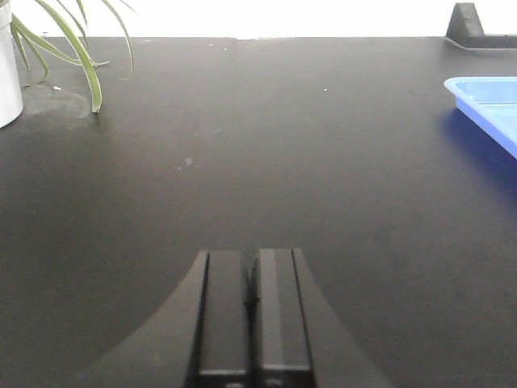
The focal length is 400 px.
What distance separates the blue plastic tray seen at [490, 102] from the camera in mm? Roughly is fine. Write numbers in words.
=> Five hundred fifty-three millimetres.
